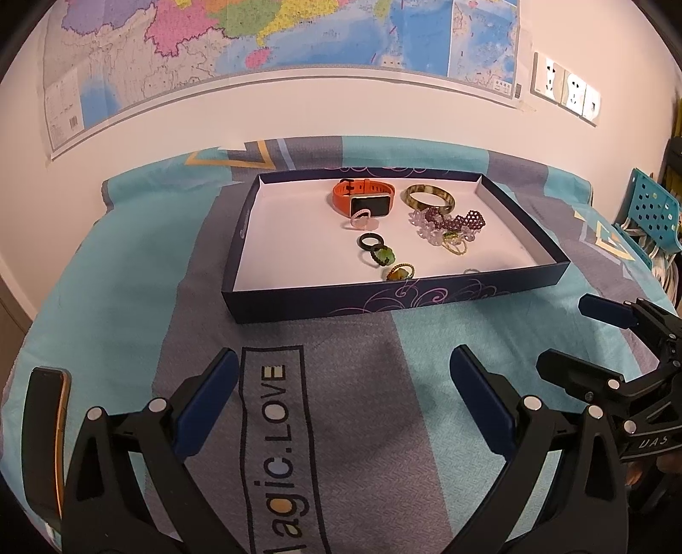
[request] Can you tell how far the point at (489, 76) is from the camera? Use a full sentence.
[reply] The camera sees the point at (489, 76) at a depth of 28.3 centimeters.
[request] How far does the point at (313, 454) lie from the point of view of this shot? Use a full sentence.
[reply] From the lens, the point at (313, 454) is about 11.2 centimeters away.
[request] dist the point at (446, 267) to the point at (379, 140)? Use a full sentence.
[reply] The point at (446, 267) and the point at (379, 140) sit about 24.1 centimeters from each other.
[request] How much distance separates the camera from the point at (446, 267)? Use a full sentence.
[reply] The distance between the lens and the point at (446, 267) is 21.4 centimeters.
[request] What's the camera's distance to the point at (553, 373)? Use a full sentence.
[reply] The camera's distance to the point at (553, 373) comes out to 9.8 centimeters.
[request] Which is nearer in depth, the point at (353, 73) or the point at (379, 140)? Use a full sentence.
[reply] Comparing how far the point at (353, 73) and the point at (379, 140) are from the camera, the nearer is the point at (353, 73).
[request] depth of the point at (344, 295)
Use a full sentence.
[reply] The estimated depth of the point at (344, 295) from the camera is 16.2 centimeters.
